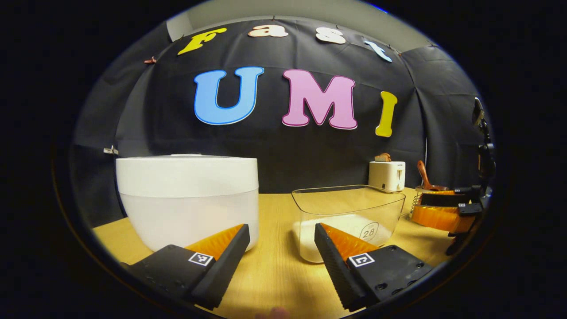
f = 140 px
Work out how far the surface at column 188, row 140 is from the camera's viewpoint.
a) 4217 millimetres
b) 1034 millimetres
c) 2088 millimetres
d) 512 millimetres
d
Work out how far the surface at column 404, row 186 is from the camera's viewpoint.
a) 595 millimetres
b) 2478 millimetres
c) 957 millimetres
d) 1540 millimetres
a
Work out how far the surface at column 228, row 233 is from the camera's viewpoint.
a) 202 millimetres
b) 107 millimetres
b
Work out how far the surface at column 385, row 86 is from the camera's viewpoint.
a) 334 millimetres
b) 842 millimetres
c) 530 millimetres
c
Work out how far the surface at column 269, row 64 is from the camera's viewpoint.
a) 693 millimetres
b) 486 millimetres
b
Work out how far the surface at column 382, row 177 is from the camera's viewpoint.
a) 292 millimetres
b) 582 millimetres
b
